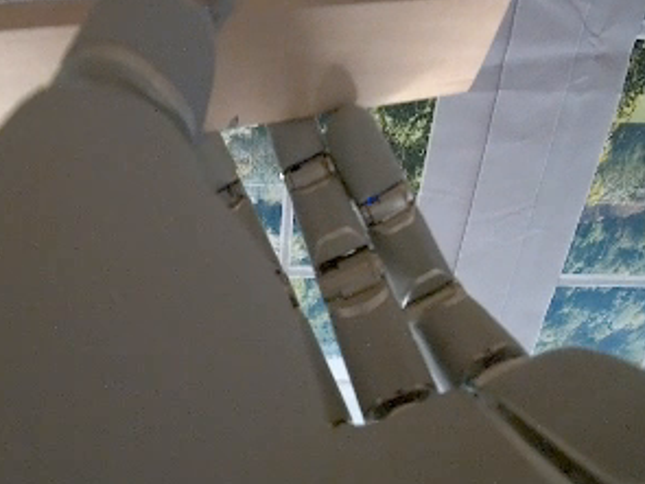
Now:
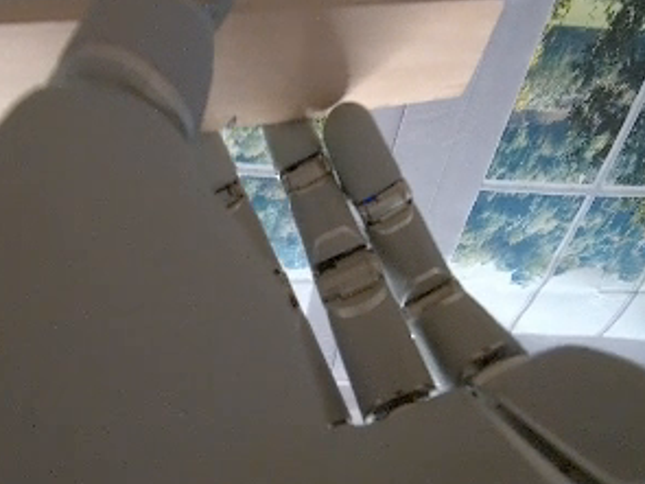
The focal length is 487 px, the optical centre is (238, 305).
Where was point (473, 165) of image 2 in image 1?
[547, 261]
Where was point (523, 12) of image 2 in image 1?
[586, 111]
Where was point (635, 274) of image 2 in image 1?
out of view
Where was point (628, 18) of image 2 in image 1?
out of view
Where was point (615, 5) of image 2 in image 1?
out of view
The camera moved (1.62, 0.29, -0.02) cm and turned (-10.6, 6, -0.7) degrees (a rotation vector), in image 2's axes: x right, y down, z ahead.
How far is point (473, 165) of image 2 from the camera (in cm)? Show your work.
Same point in image 1: (547, 261)
Lens distortion: small, but non-square pixels can throw off triangulation
Depth: about 48.6 cm
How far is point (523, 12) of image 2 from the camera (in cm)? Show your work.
Same point in image 1: (586, 111)
Lens distortion: small, but non-square pixels can throw off triangulation
Depth: about 40.4 cm
